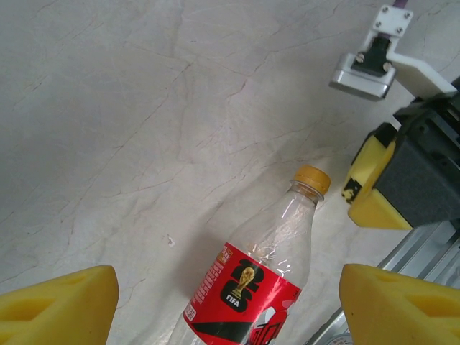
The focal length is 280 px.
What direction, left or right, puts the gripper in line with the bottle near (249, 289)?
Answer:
right
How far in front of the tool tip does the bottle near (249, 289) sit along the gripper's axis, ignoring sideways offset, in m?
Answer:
0.070
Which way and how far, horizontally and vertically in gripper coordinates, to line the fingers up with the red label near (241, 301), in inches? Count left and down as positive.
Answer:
-0.4, 3.5
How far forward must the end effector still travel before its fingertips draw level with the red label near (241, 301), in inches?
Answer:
2.5
